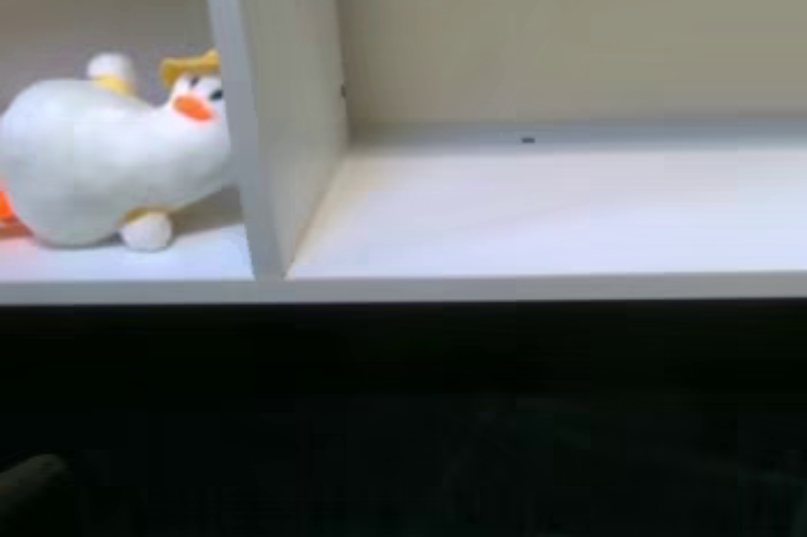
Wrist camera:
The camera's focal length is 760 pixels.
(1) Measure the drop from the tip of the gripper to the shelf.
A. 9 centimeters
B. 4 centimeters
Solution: A
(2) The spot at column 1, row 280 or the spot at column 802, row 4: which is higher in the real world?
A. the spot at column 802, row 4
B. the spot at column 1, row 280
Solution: A
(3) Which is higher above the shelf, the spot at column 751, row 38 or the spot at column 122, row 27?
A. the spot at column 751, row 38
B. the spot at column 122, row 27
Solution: B
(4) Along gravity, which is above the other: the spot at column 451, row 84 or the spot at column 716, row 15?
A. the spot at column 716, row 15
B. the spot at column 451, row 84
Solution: A
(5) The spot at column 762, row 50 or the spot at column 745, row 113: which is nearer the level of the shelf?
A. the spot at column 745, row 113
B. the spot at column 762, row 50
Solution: A
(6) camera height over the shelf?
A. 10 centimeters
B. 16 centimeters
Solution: B
